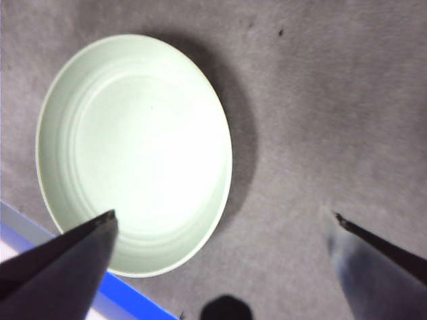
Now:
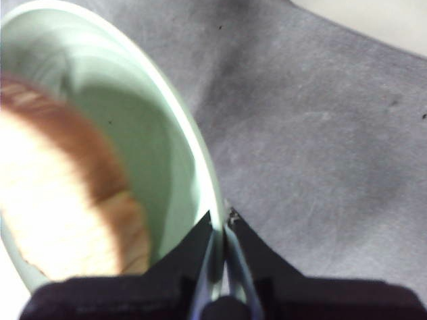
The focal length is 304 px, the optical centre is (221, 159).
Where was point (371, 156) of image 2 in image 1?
[239, 89]
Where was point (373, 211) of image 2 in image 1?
[251, 146]
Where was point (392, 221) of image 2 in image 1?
[269, 152]
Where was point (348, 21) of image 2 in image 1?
out of view
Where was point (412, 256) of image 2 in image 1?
[293, 182]
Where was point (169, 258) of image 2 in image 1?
on the gripper
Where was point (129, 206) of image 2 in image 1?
out of view
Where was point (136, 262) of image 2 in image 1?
out of view
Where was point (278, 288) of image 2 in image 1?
on the gripper
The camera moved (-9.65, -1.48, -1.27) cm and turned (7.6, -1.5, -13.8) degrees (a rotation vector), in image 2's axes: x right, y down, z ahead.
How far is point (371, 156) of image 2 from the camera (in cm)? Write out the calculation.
In image 1: (239, 89)
Lens distortion: small
Corrected for the turn = (239, 89) rotated by (-7.6, 1.5, 13.8) degrees = (258, 137)
Disparity in x = 258 - 371 = -113 px
Pixels from centre = 258 - 221 = 37 px
Depth = (focal length × move right - pixels from centre × move ahead) / disparity = (304 × (-9.65) - 37 × (-1.27)) / (-113) = (-2933.6 - (-46.99)) / (-113) = -2886.61 / (-113) = 25.5 cm
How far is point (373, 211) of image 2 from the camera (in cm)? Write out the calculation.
In image 1: (251, 146)
Lens distortion: small
Corrected for the turn = (251, 146) rotated by (-7.6, 1.5, 13.8) degrees = (257, 195)
Disparity in x = 257 - 373 = -116 px
Pixels from centre = 257 - 221 = 36 px
Depth = (focal length × move right - pixels from centre × move ahead) / disparity = (304 × (-9.65) - 36 × (-1.27)) / (-116) = (-2933.6 - (-45.72)) / (-116) = -2887.88 / (-116) = 24.9 cm
